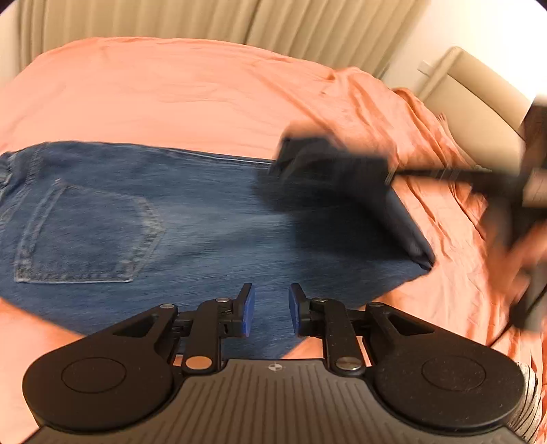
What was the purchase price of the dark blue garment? Cannot be determined from the photo
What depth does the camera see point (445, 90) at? 123.1 cm.
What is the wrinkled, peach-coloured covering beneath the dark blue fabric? A bed sheet
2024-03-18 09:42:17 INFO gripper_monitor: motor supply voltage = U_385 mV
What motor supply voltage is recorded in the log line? The recorded motor supply voltage is U_385 mV.
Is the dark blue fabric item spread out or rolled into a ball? The dark blue fabric item is spread out across the surface.
